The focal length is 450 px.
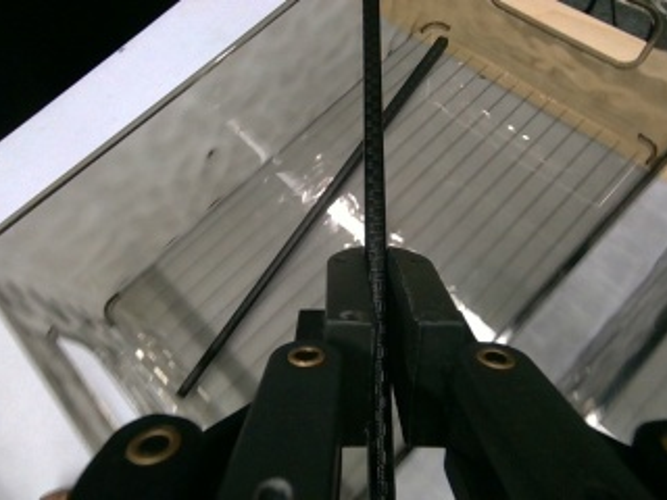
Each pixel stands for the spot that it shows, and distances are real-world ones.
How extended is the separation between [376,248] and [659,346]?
0.159 meters

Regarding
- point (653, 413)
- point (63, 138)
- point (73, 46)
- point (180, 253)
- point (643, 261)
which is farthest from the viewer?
point (73, 46)

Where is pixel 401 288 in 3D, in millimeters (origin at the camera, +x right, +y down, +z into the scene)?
(13, 7, 86)

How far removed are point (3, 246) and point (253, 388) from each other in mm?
114

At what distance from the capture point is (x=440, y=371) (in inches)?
2.93

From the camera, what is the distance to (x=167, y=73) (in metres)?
0.291

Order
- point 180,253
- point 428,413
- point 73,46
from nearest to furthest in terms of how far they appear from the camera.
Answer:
point 428,413 < point 180,253 < point 73,46

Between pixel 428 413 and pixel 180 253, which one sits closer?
pixel 428 413

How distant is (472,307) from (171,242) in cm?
15.4

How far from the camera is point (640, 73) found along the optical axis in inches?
8.11

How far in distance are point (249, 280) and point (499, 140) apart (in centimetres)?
14.8

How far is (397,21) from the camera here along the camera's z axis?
26.5 cm

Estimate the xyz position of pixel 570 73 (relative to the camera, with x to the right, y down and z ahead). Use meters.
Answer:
(0.122, -0.091, 0.233)

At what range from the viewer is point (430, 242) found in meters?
0.221

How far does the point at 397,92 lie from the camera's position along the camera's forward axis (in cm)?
25.7

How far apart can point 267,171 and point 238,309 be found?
78 mm

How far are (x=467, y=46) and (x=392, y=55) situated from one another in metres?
0.043

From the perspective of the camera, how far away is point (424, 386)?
2.97 inches

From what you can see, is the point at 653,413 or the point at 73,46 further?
the point at 73,46

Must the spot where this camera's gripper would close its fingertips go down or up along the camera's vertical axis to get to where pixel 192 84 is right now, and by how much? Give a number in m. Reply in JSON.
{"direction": "up", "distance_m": 0.075}

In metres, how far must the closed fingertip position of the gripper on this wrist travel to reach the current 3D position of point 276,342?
0.111

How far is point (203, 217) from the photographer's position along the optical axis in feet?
0.794

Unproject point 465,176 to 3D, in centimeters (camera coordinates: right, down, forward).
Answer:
(6.7, -3.8, 23.2)

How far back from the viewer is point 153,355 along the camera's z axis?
0.713 feet

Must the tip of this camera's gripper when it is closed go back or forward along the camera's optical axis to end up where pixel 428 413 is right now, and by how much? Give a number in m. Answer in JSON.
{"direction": "back", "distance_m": 0.036}

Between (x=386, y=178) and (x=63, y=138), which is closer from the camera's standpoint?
(x=386, y=178)

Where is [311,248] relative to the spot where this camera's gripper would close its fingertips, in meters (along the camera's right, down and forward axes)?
(-0.019, -0.007, 0.114)
